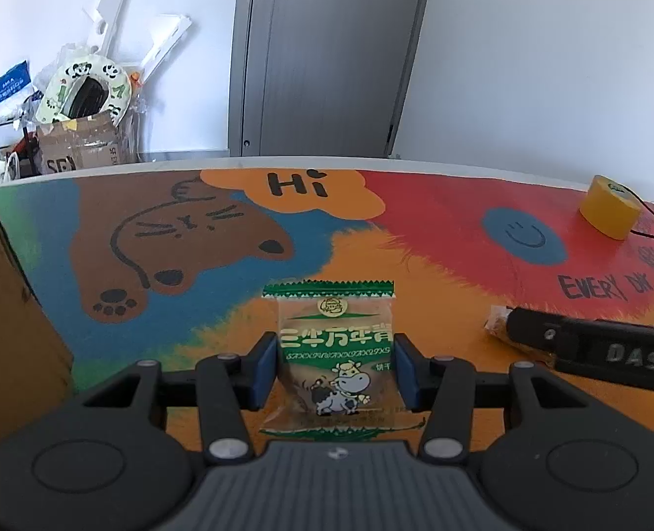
Give an estimate of the distance between the cartoon cow at 350,383 and pixel 555,151.

Roughly 993 mm in a straight line.

Give an estimate of the distance between the painted table mat at 242,271 and pixel 284,137.

Roughly 1631 mm in a straight line.

Give an estimate of the distance between pixel 276,509 and pixel 111,18.

Roughly 1691 mm in a straight line.

Give an estimate of the distance between pixel 529,195 and pixel 400,79.

Roughly 1506 mm in a straight line.

With the cartoon cow at 350,383 as zero, what's the depth of the painted table mat at 242,271?

The painted table mat at 242,271 sits 93 mm further back.

